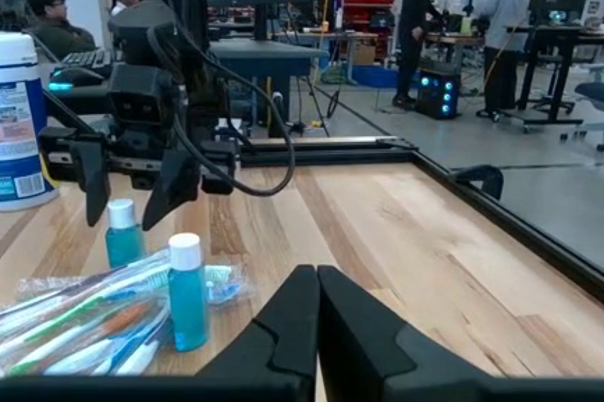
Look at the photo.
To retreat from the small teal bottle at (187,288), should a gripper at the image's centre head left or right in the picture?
Right

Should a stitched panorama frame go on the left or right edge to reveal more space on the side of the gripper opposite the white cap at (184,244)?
Right

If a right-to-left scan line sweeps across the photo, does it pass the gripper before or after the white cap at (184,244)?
Before

